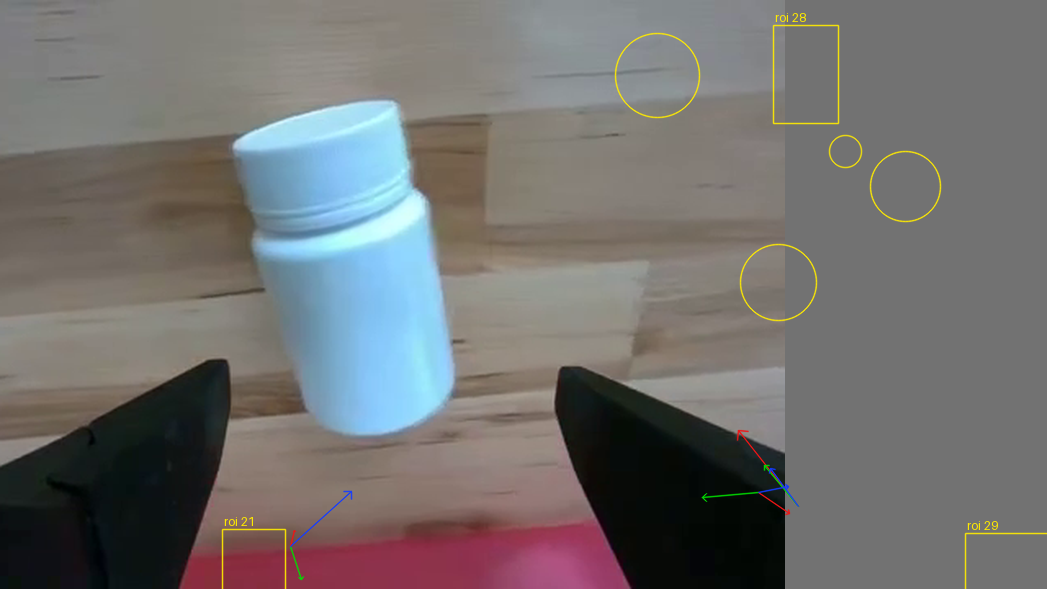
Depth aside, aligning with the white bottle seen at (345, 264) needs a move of 1.1 cm to the left and 2.6 cm up.
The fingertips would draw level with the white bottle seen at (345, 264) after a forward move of 0.5 cm.
